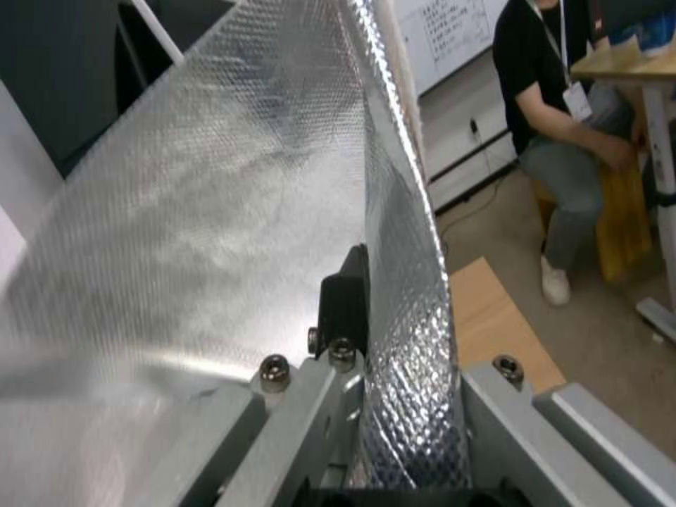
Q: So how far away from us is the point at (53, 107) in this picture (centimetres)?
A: 68
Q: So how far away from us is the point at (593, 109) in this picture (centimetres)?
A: 138
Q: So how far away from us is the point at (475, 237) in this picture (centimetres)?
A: 230
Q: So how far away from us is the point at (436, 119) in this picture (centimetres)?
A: 260
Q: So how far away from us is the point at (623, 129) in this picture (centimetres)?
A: 135
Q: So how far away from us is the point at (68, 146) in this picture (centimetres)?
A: 69
